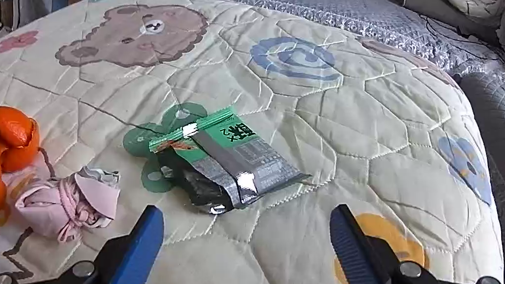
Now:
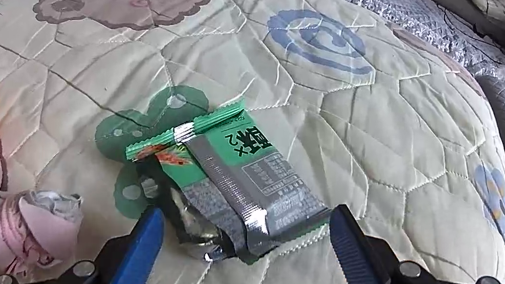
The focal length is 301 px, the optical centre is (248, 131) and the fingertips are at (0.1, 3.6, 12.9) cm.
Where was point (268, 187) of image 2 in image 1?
[253, 159]
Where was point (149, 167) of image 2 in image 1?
[166, 156]
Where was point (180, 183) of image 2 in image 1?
[190, 160]
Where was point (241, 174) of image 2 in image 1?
[233, 152]
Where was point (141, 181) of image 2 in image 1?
[160, 168]
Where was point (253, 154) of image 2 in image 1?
[241, 139]
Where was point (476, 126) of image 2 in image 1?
[441, 107]
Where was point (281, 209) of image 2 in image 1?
[265, 173]
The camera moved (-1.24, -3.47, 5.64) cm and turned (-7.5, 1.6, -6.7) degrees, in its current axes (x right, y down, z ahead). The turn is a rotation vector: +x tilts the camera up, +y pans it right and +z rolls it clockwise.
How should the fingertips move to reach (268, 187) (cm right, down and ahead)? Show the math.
In image 1: (253, 159)
Lens distortion: small
Without the rotation = (253, 159) rotated by (7.5, -1.6, 6.7) degrees = (244, 120)
Parallax in y = 120 - 187 = -67 px
Pixels from centre = 120 - 131 = -11 px
Depth = (focal length · move down - pixels from centre · move ahead) / parallax = (301 · (-3.47) - (-11) · 5.64) / (-67) = (-1044.47 - (-62.04)) / (-67) = -982.43 / (-67) = 14.7 cm
Right of the camera = (x - centre x) · depth / focal length = (268 - 248) · 14.7 / 301 = 1.0 cm
Down from the camera = (y - centre y) · depth / focal length = (187 - 131) · 14.7 / 301 = 2.7 cm
From the fingertips = (right, down, depth) - fingertips = (1.0, 2.7, 14.7) - (0.1, 3.6, 12.9) = (0.9, -0.9, 1.8) cm
If I closed now, would that point be between the fingertips? no
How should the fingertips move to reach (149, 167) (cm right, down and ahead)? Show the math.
In image 1: (166, 156)
Lens distortion: small
Without the rotation = (166, 156) rotated by (7.5, -1.6, 6.7) degrees = (157, 106)
Parallax in y = 106 - 167 = -61 px
Pixels from centre = 106 - 131 = -25 px
Depth = (focal length · move down - pixels from centre · move ahead) / parallax = (301 · (-3.47) - (-25) · 5.64) / (-61) = (-1044.47 - (-141)) / (-61) = -903.47 / (-61) = 14.8 cm
Right of the camera ≈ -5.0 cm
Down from the camera ≈ 1.8 cm
From the fingertips = (right, down, depth) - fingertips = (-5.0, 1.8, 14.8) - (0.1, 3.6, 12.9) = (-5.1, -1.8, 1.9) cm
If I closed now, would that point be between the fingertips? no
